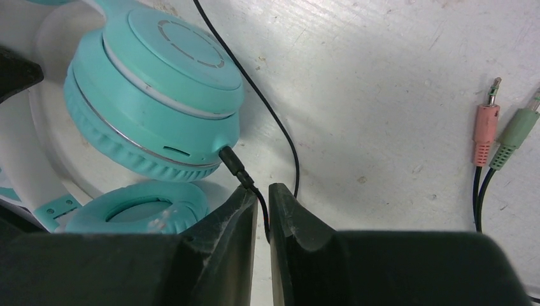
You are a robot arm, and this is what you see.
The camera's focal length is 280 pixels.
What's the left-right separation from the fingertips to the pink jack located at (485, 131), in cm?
right: 11.7

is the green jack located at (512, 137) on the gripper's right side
yes

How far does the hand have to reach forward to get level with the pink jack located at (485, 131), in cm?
1.9

